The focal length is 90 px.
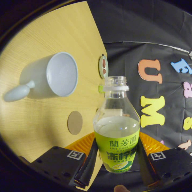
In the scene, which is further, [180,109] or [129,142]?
[180,109]

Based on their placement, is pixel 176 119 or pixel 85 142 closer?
pixel 85 142

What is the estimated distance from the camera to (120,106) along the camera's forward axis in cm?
9.6

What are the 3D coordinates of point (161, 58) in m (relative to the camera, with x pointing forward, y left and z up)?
(0.728, -0.765, 0.557)

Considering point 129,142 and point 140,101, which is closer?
point 129,142

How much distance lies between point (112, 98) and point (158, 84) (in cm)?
90.0

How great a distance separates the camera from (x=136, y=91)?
780 mm

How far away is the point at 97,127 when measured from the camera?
0.099m

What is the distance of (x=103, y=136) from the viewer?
9.1 centimetres

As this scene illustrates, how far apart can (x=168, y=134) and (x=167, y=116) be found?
0.256 metres

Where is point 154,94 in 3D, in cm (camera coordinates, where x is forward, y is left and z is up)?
(72.8, -58.8, 2.1)

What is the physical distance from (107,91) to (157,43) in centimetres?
124.3

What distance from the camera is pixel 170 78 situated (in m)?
0.692

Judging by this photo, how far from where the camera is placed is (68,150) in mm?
73

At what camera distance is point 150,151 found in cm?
6.2

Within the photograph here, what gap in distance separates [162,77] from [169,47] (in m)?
0.618

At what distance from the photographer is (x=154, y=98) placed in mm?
724
